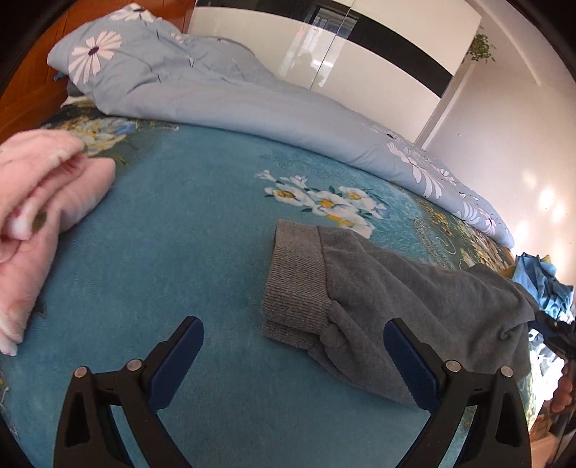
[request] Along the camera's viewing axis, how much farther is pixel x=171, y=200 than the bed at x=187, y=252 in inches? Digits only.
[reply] 1.3
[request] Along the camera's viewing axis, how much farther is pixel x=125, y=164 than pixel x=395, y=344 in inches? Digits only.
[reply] 5.4
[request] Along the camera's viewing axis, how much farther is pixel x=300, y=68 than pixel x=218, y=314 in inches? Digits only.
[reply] 39.5
